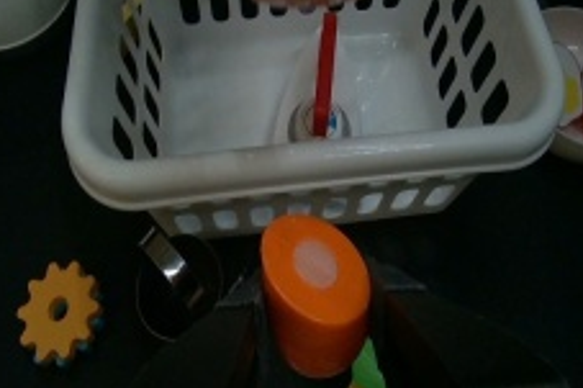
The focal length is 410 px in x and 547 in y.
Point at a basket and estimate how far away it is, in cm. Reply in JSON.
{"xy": [324, 165], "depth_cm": 20.3}
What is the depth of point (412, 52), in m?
0.362
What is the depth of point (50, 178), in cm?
31.7
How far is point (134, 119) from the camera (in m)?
0.269
